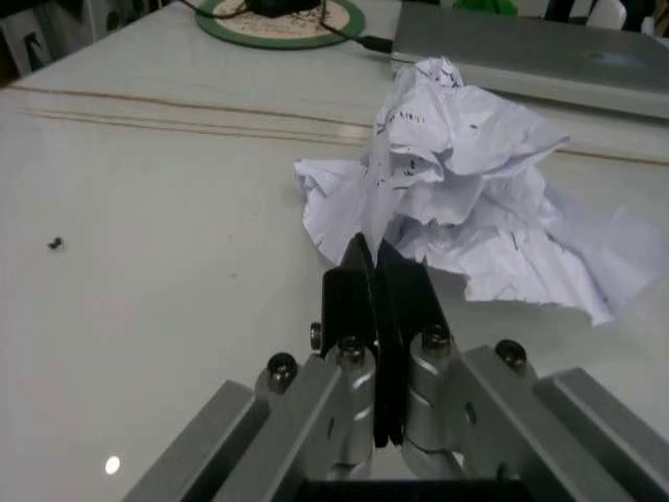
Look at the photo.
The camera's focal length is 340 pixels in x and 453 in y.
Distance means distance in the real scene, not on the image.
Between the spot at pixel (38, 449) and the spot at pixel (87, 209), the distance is 4.3 in.
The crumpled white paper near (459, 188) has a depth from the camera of 5.4 in.
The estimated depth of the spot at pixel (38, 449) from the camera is 4.5 in.
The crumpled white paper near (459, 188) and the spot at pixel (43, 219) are 8.4 in apart.
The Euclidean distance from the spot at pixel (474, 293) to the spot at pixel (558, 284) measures 1.6 in.
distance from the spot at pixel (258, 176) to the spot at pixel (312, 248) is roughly 2.5 in
